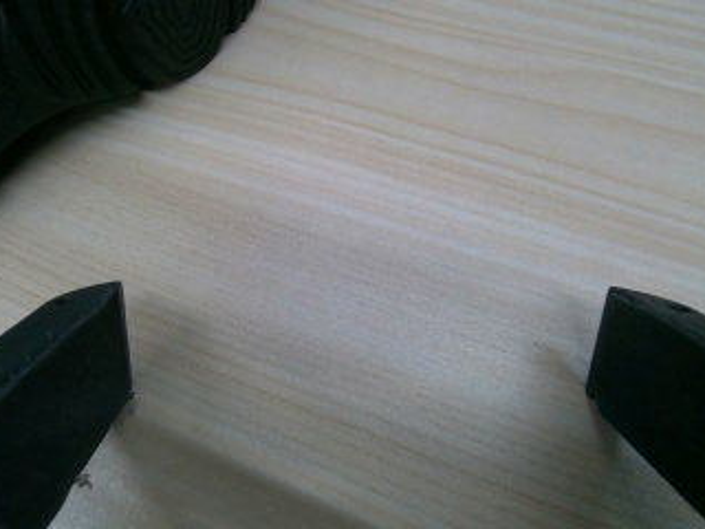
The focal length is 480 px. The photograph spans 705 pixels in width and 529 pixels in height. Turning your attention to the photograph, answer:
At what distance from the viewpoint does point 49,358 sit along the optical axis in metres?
0.057

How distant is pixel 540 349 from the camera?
0.105 m

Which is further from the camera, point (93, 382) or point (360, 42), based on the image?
point (360, 42)

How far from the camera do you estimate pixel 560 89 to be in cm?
14.0

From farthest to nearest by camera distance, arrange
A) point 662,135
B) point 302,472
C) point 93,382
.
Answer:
point 662,135
point 302,472
point 93,382

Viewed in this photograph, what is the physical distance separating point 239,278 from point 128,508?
0.164ft

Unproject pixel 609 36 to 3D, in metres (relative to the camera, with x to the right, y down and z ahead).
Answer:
(0.077, -0.069, 0.151)

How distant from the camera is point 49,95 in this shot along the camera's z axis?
0.340 feet

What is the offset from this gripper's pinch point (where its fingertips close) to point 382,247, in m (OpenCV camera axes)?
(0.008, -0.010, 0.001)

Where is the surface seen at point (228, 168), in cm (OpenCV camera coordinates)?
(-3.2, -2.5, 12.1)

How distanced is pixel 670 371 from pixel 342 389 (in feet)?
0.180

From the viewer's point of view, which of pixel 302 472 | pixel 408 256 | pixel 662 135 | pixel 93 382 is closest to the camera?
pixel 93 382

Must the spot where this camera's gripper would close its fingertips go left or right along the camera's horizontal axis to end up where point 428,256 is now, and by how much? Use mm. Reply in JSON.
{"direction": "right", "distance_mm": 19}

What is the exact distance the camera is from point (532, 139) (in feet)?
0.429

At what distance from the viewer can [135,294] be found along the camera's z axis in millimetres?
104

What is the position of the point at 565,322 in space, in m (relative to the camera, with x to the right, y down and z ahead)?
(0.046, 0.013, 0.108)

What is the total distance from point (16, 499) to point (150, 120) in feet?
0.333

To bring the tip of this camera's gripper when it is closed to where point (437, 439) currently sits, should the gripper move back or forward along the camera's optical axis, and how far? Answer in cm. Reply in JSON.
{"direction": "back", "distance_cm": 1.8}

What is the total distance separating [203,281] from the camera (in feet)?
0.349

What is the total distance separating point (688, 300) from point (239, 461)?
0.103 meters

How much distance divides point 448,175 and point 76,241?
3.66 inches

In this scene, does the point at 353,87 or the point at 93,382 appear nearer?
the point at 93,382

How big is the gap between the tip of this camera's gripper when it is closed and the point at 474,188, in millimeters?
42

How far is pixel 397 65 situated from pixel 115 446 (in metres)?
0.122

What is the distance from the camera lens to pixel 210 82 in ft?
0.438

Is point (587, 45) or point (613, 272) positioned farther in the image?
point (587, 45)

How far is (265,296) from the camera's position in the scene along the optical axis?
0.347 ft
